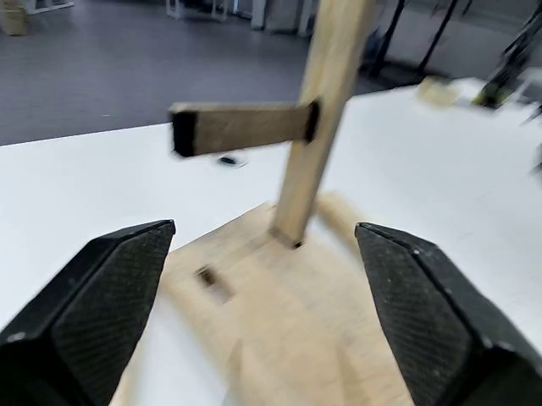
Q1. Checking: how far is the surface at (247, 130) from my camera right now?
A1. Roughly 13 cm.

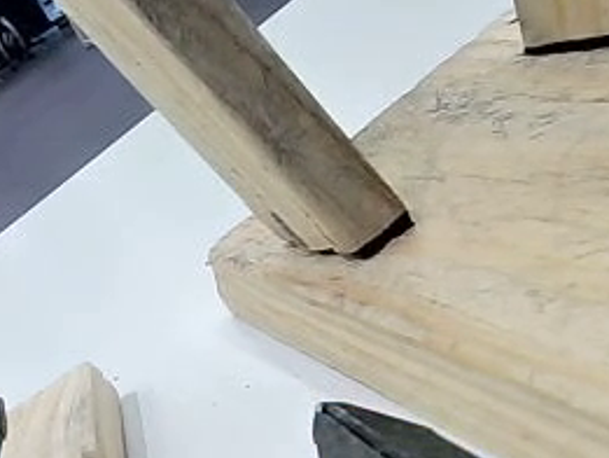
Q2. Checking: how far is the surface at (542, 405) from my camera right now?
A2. Roughly 12 cm.

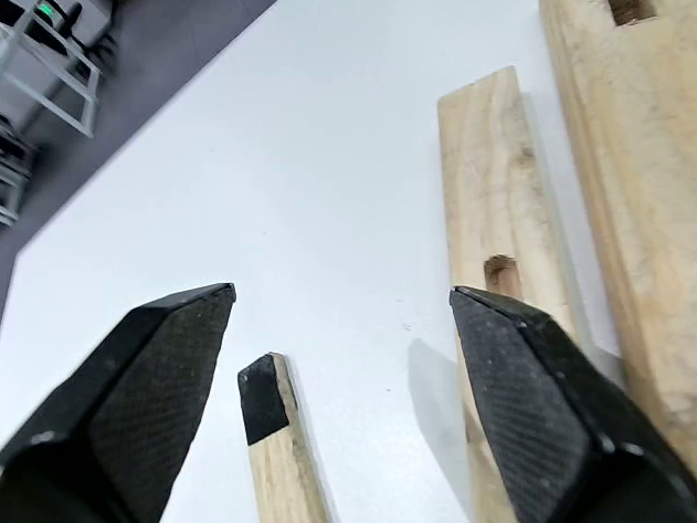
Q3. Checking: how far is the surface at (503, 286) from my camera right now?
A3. Roughly 13 cm.

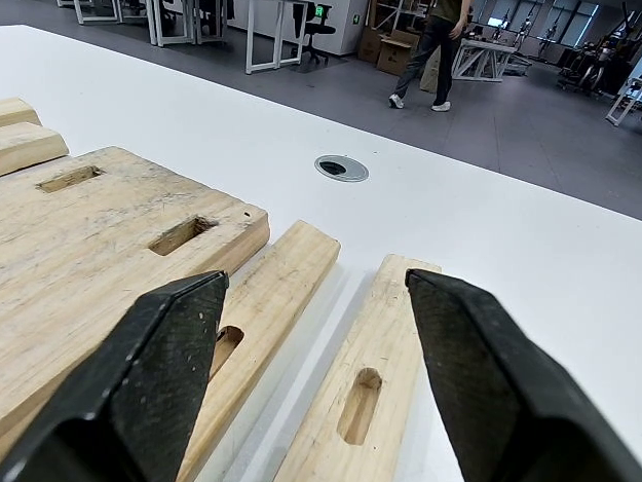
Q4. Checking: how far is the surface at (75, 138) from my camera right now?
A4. Roughly 29 cm.

